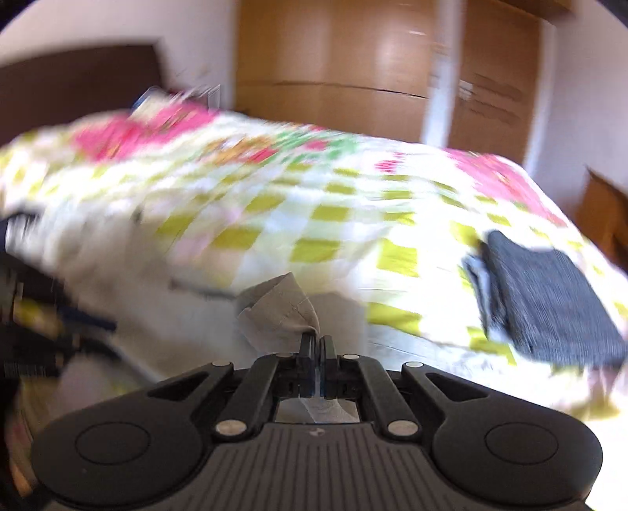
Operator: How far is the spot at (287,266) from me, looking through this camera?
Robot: about 13.5 inches
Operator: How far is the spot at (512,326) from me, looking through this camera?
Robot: about 9.5 inches
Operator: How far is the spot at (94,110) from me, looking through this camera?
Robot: about 36.0 inches
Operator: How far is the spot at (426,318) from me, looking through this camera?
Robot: about 11.1 inches
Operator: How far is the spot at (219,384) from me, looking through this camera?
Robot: about 3.0 inches
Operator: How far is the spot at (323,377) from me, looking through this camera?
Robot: about 4.0 inches
